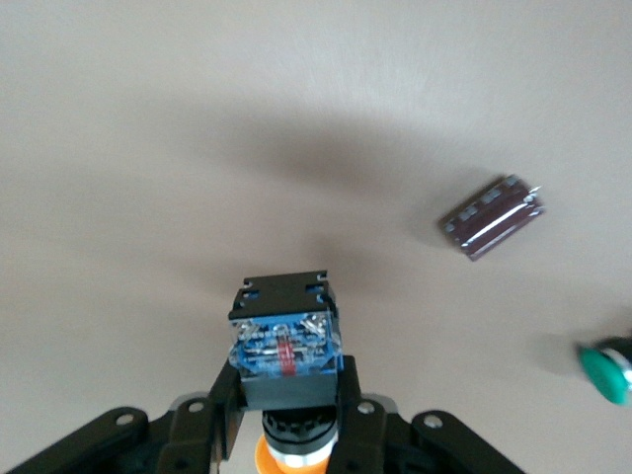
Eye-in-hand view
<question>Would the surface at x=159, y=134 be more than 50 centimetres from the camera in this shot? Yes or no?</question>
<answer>No</answer>
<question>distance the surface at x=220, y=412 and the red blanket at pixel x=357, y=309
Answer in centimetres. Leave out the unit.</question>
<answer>Not in the image</answer>
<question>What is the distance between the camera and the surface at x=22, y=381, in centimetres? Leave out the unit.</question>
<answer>32.4</answer>
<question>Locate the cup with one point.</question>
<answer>Not in view</answer>
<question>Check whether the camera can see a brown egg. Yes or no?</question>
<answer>No</answer>
